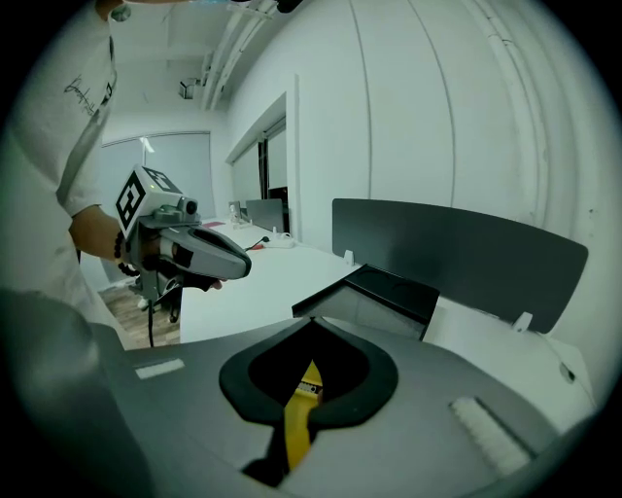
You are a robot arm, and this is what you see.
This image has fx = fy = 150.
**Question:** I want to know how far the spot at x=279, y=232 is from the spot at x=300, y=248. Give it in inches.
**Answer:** Close to 12.1 inches.

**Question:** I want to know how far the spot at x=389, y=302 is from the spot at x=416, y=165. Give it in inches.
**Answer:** Close to 17.8 inches.

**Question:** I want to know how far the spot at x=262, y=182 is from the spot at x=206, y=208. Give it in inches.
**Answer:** Close to 60.6 inches.

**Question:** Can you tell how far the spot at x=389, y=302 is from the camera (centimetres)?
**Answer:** 25.5 centimetres or so.

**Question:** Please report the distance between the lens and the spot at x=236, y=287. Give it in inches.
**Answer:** Looks like 16.9 inches.

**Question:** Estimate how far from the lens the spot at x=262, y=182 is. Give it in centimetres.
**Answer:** It's roughly 154.1 centimetres from the lens.

